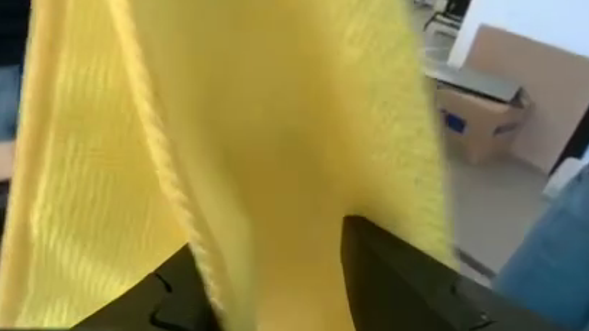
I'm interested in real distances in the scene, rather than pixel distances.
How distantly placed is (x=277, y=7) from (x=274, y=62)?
13 millimetres

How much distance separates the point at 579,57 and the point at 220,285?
10.120 feet

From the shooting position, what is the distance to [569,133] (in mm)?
2766

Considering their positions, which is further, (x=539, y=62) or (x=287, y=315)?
(x=539, y=62)

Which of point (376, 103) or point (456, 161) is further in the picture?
point (456, 161)

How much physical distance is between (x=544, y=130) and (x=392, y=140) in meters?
3.100

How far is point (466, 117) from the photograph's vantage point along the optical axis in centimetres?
279.6

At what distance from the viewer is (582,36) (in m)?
2.637

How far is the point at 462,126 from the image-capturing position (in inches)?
111.21

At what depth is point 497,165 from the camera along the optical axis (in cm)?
293.9

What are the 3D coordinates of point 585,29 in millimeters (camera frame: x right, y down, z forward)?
(1552, -730, 2620)

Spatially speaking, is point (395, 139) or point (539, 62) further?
point (539, 62)

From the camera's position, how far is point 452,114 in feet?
9.361

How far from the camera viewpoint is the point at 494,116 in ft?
8.847

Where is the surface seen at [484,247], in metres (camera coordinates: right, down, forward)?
(0.820, 0.360, 2.122)

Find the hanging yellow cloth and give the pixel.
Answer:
(223, 110)

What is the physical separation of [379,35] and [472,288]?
0.189ft

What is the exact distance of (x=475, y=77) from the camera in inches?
116.21
